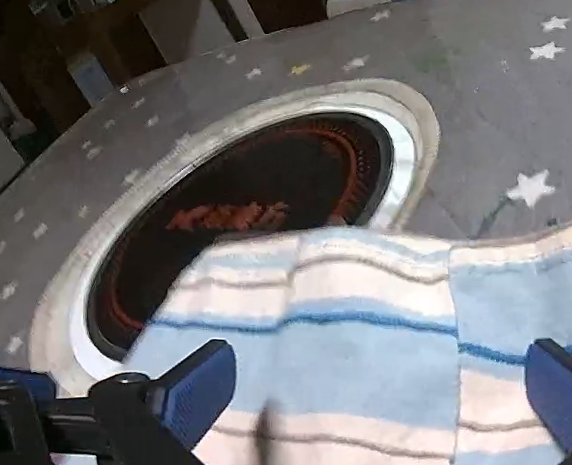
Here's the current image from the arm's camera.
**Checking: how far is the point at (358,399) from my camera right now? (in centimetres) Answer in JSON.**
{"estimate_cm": 15.6}

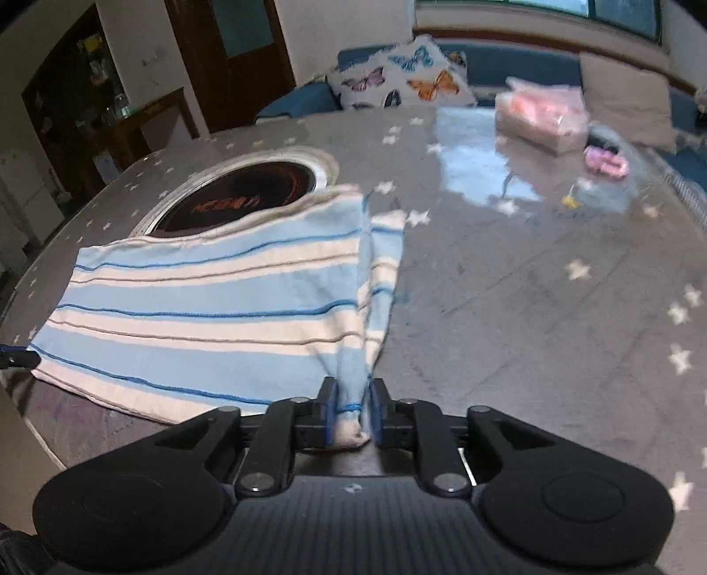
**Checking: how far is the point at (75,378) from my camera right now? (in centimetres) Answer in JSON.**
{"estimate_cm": 21.5}

